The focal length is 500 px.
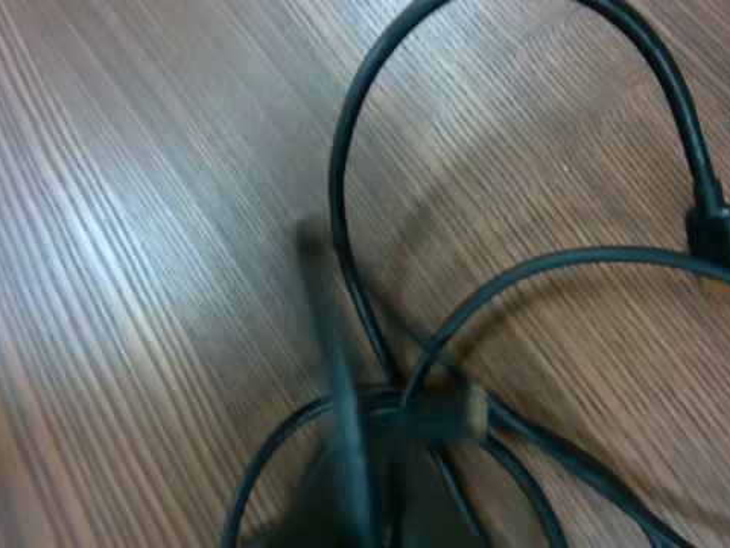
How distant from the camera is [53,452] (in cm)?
24.2

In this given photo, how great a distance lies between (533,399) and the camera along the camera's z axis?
0.181 meters

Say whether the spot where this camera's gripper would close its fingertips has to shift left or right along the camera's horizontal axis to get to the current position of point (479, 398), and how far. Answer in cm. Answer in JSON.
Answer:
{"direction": "right", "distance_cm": 4.0}

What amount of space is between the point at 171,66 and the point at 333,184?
0.106m

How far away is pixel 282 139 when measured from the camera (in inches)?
8.41

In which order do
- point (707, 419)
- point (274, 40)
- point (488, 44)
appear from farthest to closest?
point (274, 40)
point (488, 44)
point (707, 419)

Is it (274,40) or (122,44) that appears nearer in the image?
(274,40)

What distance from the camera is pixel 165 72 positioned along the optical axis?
23.2cm

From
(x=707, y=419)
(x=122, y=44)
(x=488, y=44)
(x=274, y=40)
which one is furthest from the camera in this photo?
(x=122, y=44)

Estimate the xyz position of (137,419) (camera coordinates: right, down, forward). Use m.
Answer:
(-0.105, 0.067, 0.229)

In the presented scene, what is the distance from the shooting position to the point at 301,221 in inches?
8.25

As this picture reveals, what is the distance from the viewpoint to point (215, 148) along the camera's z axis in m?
0.223

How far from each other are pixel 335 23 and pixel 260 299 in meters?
0.122

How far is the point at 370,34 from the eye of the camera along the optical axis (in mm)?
204

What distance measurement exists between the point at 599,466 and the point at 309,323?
122 mm

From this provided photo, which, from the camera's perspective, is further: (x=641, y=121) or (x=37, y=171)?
(x=37, y=171)

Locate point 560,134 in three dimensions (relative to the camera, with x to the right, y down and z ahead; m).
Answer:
(0.073, -0.052, 0.182)

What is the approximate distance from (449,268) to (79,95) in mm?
202

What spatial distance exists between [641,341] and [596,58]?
0.343 ft

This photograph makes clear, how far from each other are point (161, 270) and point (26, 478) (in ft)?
0.422

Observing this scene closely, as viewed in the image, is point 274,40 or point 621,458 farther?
point 274,40

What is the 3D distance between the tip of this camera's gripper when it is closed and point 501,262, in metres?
0.110

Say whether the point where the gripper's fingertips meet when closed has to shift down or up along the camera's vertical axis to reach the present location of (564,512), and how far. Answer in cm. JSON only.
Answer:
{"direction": "down", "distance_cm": 5.2}

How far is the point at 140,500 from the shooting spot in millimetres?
227

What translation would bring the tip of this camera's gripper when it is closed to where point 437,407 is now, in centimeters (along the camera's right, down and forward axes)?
(2.4, 1.4, 8.6)

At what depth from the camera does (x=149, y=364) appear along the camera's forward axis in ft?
0.750

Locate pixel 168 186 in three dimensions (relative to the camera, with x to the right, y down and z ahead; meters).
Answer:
(-0.091, -0.040, 0.229)
